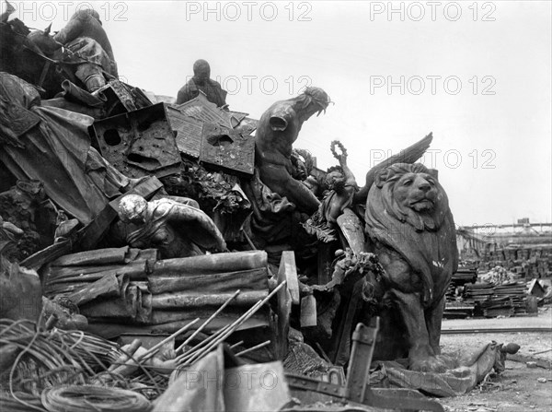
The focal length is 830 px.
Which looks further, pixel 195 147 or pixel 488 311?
pixel 488 311

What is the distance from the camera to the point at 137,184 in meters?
7.00

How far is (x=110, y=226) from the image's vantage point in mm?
6648

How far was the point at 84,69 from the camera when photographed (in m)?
8.54

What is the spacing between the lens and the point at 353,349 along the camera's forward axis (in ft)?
11.1

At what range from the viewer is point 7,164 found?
6.60m

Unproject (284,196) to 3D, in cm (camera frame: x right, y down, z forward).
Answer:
(9, -10, 871)

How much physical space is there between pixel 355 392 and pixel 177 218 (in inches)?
130

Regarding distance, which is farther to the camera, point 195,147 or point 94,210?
point 195,147

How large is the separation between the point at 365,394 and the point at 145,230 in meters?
3.25

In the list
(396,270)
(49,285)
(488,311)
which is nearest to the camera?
(49,285)

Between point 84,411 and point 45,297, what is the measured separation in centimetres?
211

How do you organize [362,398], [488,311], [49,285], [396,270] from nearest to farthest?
1. [362,398]
2. [49,285]
3. [396,270]
4. [488,311]

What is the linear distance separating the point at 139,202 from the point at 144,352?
1.50m

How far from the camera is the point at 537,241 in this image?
34281mm

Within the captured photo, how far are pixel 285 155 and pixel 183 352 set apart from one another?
3.79 meters

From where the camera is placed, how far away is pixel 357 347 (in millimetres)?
3396

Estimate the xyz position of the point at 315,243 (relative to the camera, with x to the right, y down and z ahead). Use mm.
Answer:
(407, 392, 8617)

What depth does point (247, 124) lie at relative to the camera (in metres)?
9.85

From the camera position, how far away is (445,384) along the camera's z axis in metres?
7.18

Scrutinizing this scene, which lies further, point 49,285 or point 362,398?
point 49,285

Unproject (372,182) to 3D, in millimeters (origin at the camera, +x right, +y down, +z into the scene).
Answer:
(996, -238, 8578)

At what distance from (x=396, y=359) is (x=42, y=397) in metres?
4.60
